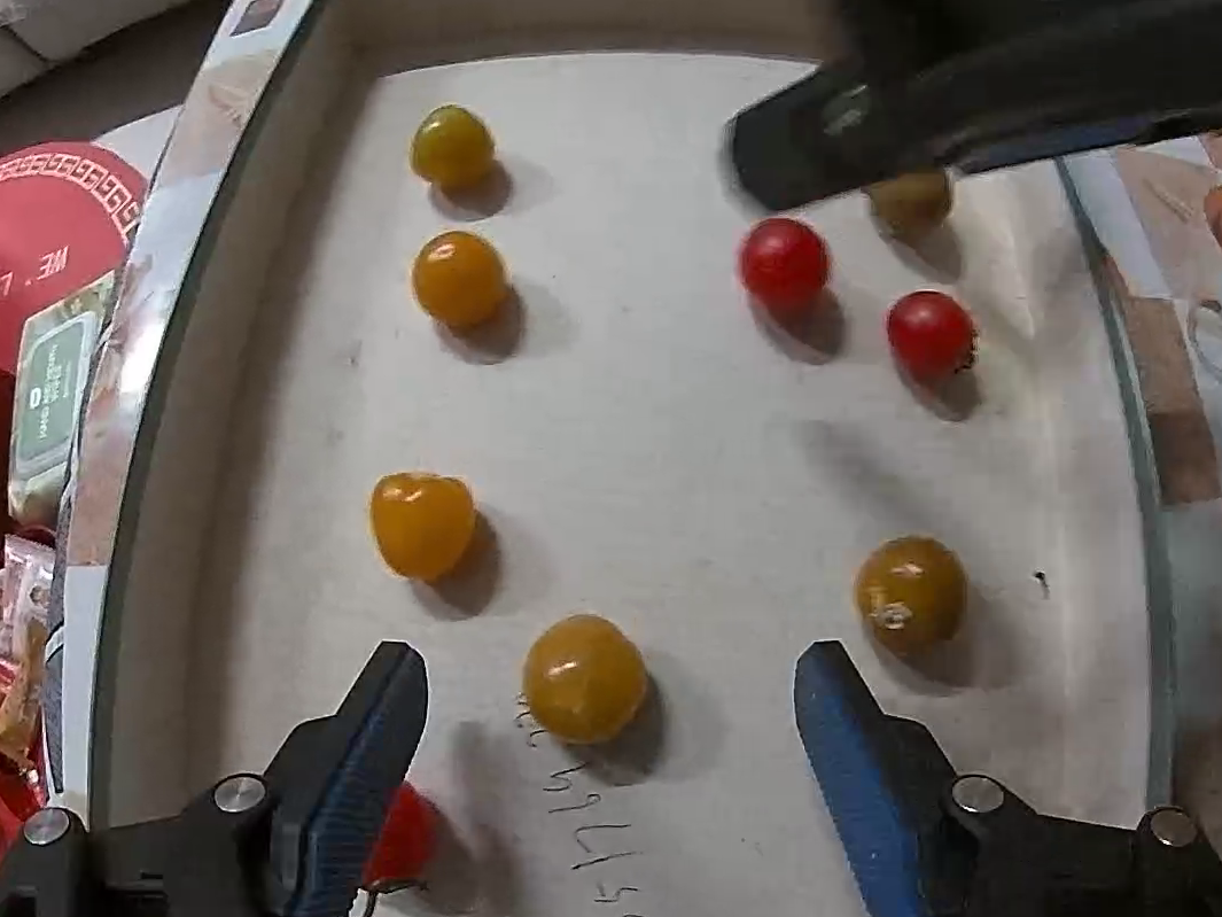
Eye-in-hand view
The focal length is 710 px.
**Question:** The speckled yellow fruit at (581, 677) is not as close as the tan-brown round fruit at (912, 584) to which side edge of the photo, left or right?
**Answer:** Right.

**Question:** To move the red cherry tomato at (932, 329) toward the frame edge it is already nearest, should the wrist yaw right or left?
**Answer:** Left.

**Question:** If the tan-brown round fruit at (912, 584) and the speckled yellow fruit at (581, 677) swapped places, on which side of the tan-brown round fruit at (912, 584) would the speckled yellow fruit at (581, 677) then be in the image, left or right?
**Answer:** Right.

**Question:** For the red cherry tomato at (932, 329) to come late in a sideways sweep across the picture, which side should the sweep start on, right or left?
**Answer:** Left.

